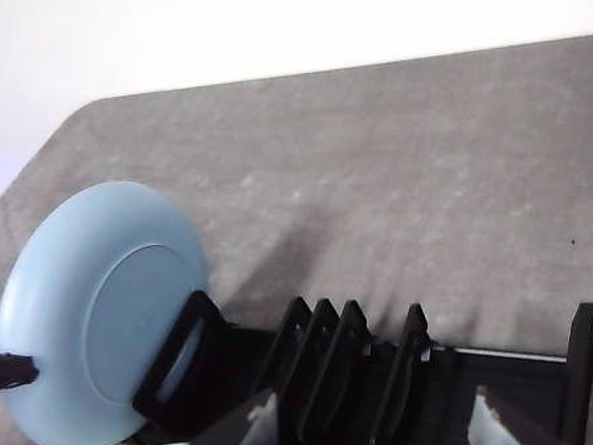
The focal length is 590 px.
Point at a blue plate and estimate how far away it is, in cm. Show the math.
Pixel: (105, 274)
Endpoints: (34, 440), (150, 190)
Span in the image = √((150 - 34)² + (440 - 190)²) = 276 px
Actual span ≈ 18.3 cm
Distance from the camera = focal length · actual span / span in the image = 590 · 18.3 / 276 = 39.1 cm
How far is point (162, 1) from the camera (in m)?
0.774
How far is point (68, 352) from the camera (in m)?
0.374
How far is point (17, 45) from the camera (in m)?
0.910
